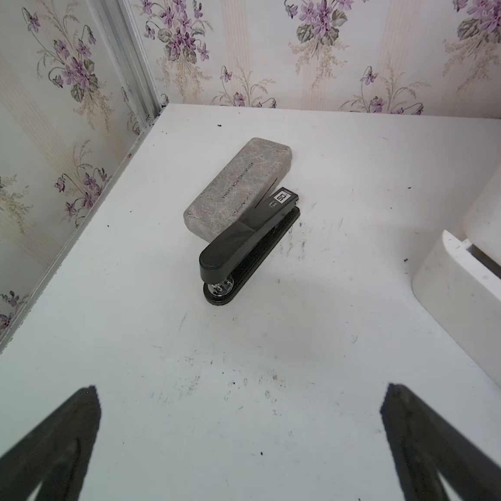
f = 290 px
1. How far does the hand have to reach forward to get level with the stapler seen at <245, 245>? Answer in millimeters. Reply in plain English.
The axial distance from the jaws to the stapler seen at <245, 245> is 194 mm.
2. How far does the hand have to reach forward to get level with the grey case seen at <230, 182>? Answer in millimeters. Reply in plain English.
The axial distance from the jaws to the grey case seen at <230, 182> is 294 mm.
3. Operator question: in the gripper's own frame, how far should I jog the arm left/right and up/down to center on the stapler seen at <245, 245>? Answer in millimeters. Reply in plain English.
To center the stapler seen at <245, 245> on the tool axis, the gripper moves 4 mm to the right and 51 mm down.
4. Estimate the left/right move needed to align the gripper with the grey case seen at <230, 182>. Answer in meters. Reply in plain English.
The lateral offset of the grey case seen at <230, 182> from the gripper fingertips is 0.013 m to the left.
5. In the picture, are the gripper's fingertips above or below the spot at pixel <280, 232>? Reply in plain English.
The gripper's fingertips appear below the spot at pixel <280, 232> in the picture.
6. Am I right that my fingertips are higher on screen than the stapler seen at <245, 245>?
No.
